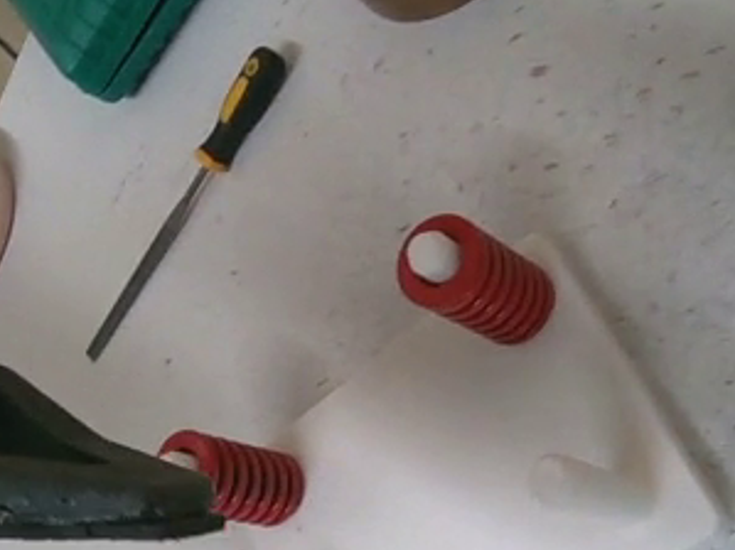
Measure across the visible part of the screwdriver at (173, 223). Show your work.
Actual span ≈ 17.3 cm
Opposite edges: (92, 359), (276, 52)
Span in pixels = √((276 - 92)² + (359 - 52)²) = 358 px
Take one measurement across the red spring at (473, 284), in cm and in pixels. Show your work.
Actual span ≈ 2.7 cm
Opposite edges: (456, 320), (497, 239)
Span in pixels = √((497 - 456)² + (320 - 239)²) = 91 px
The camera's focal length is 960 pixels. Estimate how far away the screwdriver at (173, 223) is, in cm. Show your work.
Depth = focal length × actual span / span in pixels = 960 × 17.3 / 358 = 46.4 cm
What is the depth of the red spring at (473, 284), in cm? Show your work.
Depth = focal length × actual span / span in pixels = 960 × 2.7 / 91 = 28.5 cm
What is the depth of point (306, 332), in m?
0.395
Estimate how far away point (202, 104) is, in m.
0.465
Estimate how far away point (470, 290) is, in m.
0.287
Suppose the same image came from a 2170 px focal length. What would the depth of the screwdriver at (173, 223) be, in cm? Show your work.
Depth = focal length × actual span / span in pixels = 2170 × 17.3 / 358 = 104.9 cm
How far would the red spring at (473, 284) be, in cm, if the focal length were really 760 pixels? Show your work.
Depth = focal length × actual span / span in pixels = 760 × 2.7 / 91 = 22.5 cm
